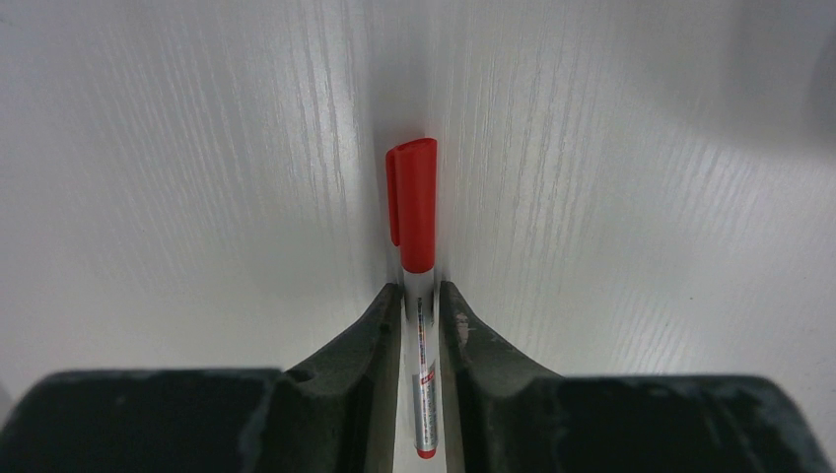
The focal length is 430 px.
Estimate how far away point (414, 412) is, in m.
0.175
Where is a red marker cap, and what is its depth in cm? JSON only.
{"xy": [410, 158], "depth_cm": 11.8}
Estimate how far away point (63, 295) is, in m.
0.151
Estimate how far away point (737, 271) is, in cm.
14.7
